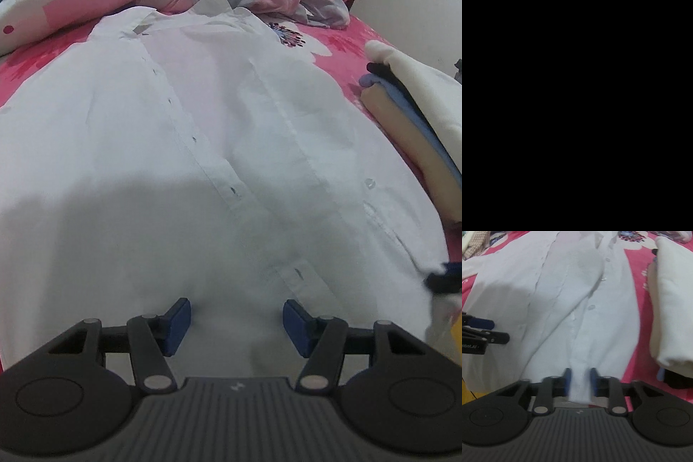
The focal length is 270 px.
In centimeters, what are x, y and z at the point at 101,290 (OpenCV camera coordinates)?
(-8.5, 3.8, 15.4)

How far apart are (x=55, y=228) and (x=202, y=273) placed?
114 mm

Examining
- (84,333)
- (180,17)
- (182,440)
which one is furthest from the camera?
(180,17)

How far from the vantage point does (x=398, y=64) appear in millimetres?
233

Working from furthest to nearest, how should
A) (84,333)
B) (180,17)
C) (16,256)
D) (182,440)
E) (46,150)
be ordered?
(180,17) > (46,150) > (16,256) > (84,333) > (182,440)

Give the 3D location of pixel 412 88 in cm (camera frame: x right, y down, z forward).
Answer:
(21.2, -16.9, 22.2)

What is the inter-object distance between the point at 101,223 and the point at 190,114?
131 millimetres

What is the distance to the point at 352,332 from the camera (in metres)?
0.09

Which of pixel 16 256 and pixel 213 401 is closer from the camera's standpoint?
pixel 213 401

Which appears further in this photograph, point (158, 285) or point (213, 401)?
point (158, 285)

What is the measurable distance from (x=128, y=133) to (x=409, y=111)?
1.017 feet

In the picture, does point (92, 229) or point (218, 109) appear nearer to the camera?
point (92, 229)

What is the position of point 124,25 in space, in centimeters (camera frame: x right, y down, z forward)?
(-17.7, -33.9, 30.7)

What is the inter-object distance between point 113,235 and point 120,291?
0.04 m

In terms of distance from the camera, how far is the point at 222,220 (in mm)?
188

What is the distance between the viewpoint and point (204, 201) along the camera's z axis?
0.19 meters

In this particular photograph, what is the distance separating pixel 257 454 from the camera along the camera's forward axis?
0.04m

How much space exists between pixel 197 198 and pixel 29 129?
7.76 inches

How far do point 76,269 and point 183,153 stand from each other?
12.3 cm

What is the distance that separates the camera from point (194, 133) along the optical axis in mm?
220

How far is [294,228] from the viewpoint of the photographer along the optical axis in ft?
0.61

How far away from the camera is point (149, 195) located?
188mm

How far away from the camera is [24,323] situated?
0.13 meters
